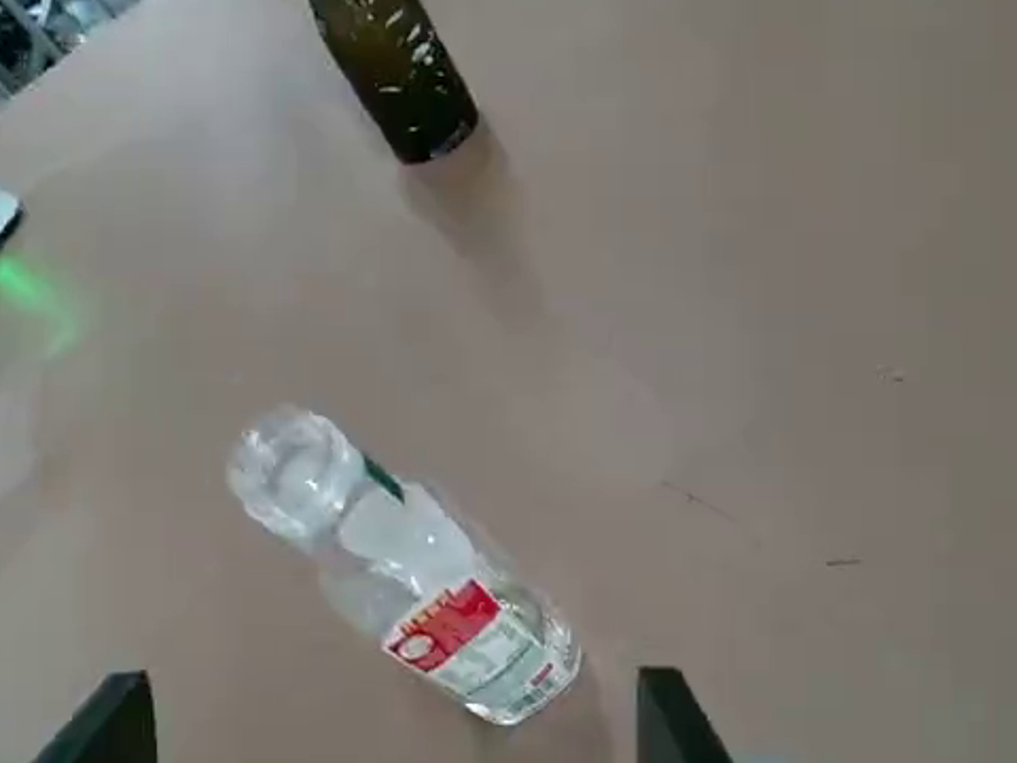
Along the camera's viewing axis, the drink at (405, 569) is 297 mm out.
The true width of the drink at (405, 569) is 56 mm.
